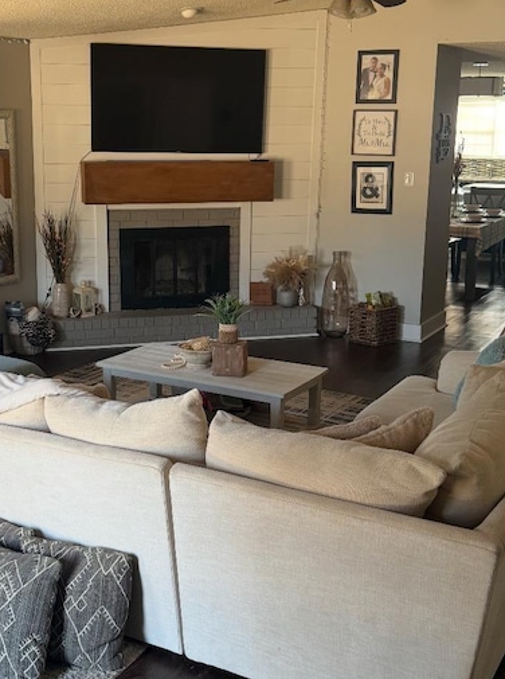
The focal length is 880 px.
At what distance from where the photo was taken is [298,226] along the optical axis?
7.18 meters

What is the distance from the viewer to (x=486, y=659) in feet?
7.78

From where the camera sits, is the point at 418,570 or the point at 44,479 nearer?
the point at 418,570

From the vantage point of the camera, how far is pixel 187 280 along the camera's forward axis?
7.12 metres

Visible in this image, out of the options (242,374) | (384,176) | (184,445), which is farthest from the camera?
(384,176)

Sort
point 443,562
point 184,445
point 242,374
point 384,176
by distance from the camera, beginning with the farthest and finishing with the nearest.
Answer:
point 384,176 > point 242,374 > point 184,445 > point 443,562

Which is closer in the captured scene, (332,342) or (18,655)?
(18,655)

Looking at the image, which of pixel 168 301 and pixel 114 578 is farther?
pixel 168 301

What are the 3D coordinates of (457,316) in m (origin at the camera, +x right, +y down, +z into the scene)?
(1.82, -0.21, 7.96)

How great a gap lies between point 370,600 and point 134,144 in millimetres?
5116

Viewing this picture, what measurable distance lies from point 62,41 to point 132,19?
27.4 inches

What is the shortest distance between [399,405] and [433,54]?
135 inches

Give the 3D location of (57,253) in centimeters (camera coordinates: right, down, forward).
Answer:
(-152, -67, 677)

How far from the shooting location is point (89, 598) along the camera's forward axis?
2556 mm

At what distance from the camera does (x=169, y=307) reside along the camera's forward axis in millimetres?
7035

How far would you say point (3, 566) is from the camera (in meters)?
2.56

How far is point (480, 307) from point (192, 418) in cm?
619

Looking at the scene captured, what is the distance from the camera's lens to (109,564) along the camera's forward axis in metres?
2.58

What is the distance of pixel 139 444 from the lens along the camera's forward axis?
8.73ft

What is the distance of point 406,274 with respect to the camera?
22.7 ft

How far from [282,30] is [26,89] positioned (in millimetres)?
2026

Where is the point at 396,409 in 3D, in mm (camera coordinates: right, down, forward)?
(644, 312, 4002)

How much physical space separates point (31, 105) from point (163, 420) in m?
4.71
